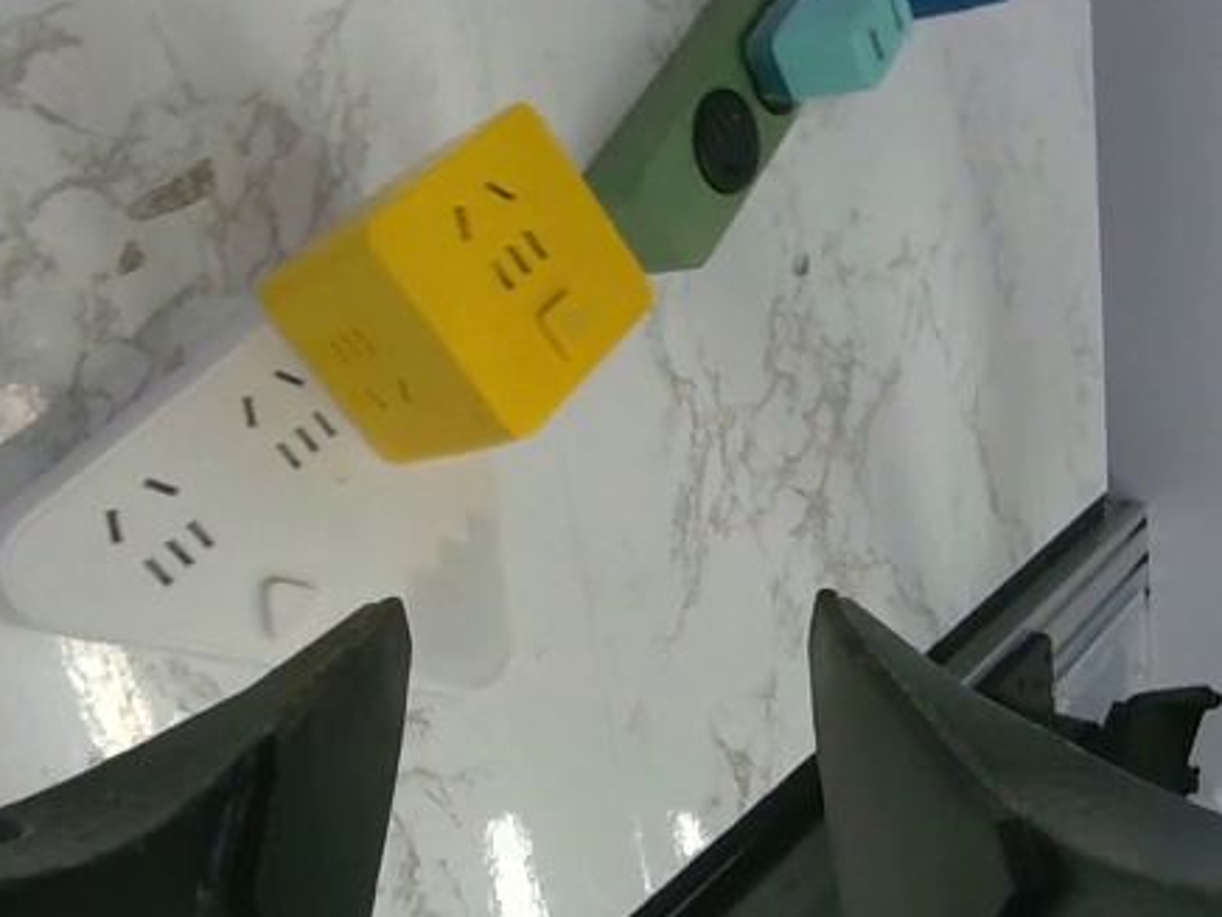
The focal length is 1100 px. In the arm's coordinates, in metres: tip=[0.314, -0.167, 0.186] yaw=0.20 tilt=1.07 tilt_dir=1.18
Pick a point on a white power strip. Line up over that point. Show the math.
White power strip: pixel (228, 517)
Spot straight below the gripper: (162, 534)
Error right in the picture ≈ 0.015 m
Error up in the picture ≈ 0.003 m
Picture right, in the arm's axes = (cos(yaw), sin(yaw)) = (cos(0.20), sin(0.20)) = (0.980, 0.199)
Picture up, in the arm's axes = (-sin(yaw), cos(yaw)) = (-0.199, 0.980)
Move = error right × picture right + error up × picture up = 0.015 × (0.980, 0.199) + 0.003 × (-0.199, 0.980) = (0.014, 0.006) m
Goal = tip + move = (0.314, -0.167) + (0.014, 0.006) = (0.328, -0.161) m
Length of the move = √(0.014² + 0.006²) = 0.015 m
Lined up already (within 0.02 m)? 0.015 < 0.02, so yes
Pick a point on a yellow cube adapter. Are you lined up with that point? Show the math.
Yellow cube adapter: pixel (466, 298)
Spot straight below the gripper: (162, 534)
Error right in the picture ≈ 0.043 m
Error up in the picture ≈ 0.052 m
Picture right, in the arm's axes = (cos(yaw), sin(yaw)) = (cos(0.20), sin(0.20)) = (0.980, 0.199)
Picture up, in the arm's axes = (-sin(yaw), cos(yaw)) = (-0.199, 0.980)
Move = error right × picture right + error up × picture up = 0.043 × (0.980, 0.199) + 0.052 × (-0.199, 0.980) = (0.032, 0.060) m
Goal = tip + move = (0.314, -0.167) + (0.032, 0.060) = (0.346, -0.107) m
Length of the move = √(0.032² + 0.060²) = 0.068 m
Lined up (within 0.02 m)? 0.068 ≥ 0.02, so no
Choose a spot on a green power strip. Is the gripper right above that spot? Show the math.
Green power strip: pixel (676, 166)
Spot straight below the gripper: (162, 534)
Error right in the picture ≈ 0.182 m
Error up in the picture ≈ 0.111 m
Picture right, in the arm's axes = (cos(yaw), sin(yaw)) = (cos(0.20), sin(0.20)) = (0.980, 0.199)
Picture up, in the arm's axes = (-sin(yaw), cos(yaw)) = (-0.199, 0.980)
Move = error right × picture right + error up × picture up = 0.182 × (0.980, 0.199) + 0.111 × (-0.199, 0.980) = (0.156, 0.145) m
Goal = tip + move = (0.314, -0.167) + (0.156, 0.145) = (0.470, -0.022) m
Length of the move = √(0.156² + 0.145²) = 0.213 m
Lined up (within 0.02 m)? 0.213 ≥ 0.02, so no
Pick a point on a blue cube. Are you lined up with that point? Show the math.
Blue cube: pixel (828, 40)
Spot straight below the gripper: (162, 534)
Error right in the picture ≈ 0.215 m
Error up in the picture ≈ 0.152 m
Picture right, in the arm's axes = (cos(yaw), sin(yaw)) = (cos(0.20), sin(0.20)) = (0.980, 0.199)
Picture up, in the arm's axes = (-sin(yaw), cos(yaw)) = (-0.199, 0.980)
Move = error right × picture right + error up × picture up = 0.215 × (0.980, 0.199) + 0.152 × (-0.199, 0.980) = (0.180, 0.192) m
Goal = tip + move = (0.314, -0.167) + (0.180, 0.192) = (0.494, 0.025) m
Length of the move = √(0.180² + 0.192²) = 0.263 m
Lined up (within 0.02 m)? 0.263 ≥ 0.02, so no
